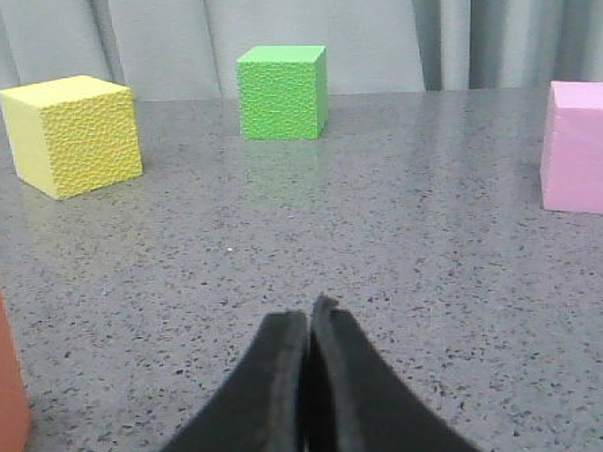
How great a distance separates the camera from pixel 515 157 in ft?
1.479

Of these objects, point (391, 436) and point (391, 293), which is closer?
point (391, 436)

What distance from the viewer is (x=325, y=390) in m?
0.096

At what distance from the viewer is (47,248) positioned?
1.156 ft

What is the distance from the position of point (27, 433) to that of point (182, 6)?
0.453m

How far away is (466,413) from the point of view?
0.226 metres

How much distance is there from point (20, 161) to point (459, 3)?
401mm

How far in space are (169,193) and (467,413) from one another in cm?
24.9

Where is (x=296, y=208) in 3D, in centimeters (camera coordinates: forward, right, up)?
(38.8, -0.3, 1.0)

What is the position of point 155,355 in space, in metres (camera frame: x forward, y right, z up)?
(0.263, -0.057, -0.051)

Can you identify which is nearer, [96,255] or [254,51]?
[96,255]

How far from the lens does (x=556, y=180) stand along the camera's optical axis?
36.2 cm

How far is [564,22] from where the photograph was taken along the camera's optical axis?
63.5 centimetres

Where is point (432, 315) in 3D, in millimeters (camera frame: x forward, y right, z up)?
(280, 55, -37)

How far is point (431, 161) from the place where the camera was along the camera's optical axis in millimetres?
450

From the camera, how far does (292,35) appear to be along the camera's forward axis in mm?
609

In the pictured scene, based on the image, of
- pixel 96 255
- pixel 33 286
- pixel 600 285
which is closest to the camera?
pixel 600 285

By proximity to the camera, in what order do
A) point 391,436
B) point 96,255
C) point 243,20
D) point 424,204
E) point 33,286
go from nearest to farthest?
1. point 391,436
2. point 33,286
3. point 96,255
4. point 424,204
5. point 243,20

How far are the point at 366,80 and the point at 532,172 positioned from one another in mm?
243

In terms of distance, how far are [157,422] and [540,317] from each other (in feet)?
0.518

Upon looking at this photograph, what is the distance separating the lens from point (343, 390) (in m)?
0.089

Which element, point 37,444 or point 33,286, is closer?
point 37,444
